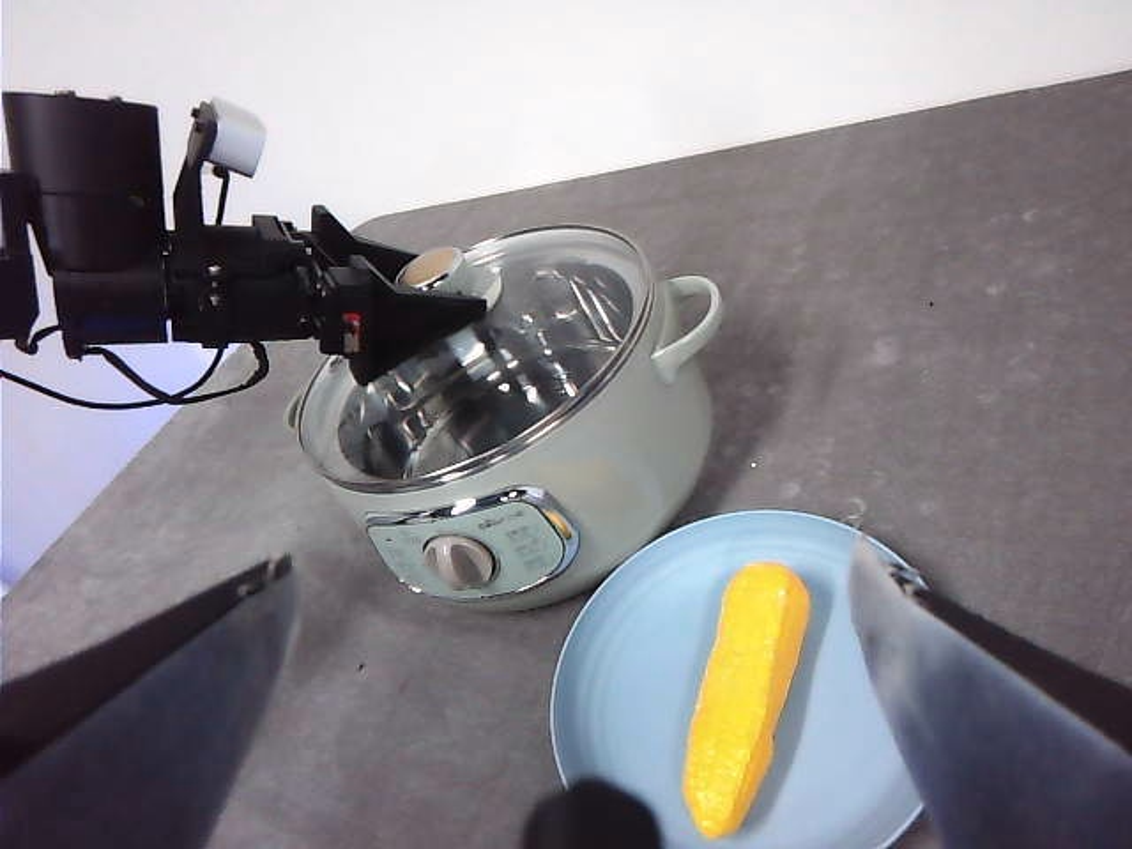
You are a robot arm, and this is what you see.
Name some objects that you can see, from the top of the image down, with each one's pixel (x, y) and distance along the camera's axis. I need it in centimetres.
- pale green electric pot: [527, 451], 41.0 cm
- yellow toy corn: [764, 611], 39.2 cm
- light blue plate: [630, 662], 44.2 cm

